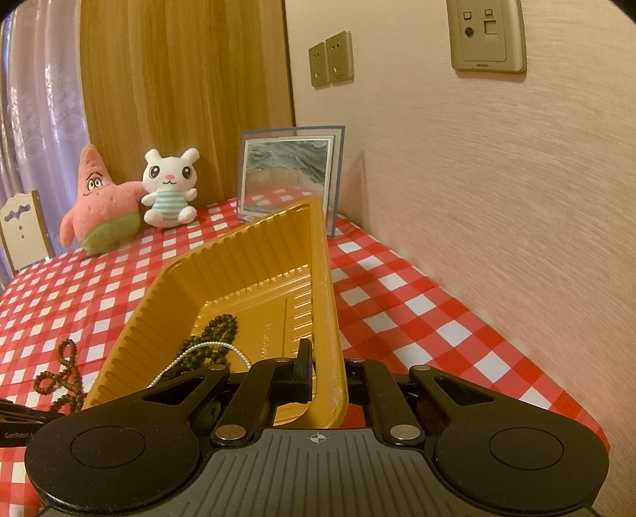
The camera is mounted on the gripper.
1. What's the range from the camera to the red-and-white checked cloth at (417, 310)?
The depth of the red-and-white checked cloth at (417, 310) is 0.308 m.
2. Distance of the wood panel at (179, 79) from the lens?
Measured from the camera, the wood panel at (179, 79) is 0.506 m away.
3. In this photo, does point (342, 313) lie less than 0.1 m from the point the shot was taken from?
No.
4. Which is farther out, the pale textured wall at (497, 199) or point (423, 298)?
In terms of distance to the camera, between the pale textured wall at (497, 199) and point (423, 298) the larger belongs to point (423, 298).
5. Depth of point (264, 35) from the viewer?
Looking through the camera, point (264, 35) is about 0.522 m away.
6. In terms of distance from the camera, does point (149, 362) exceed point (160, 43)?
No.
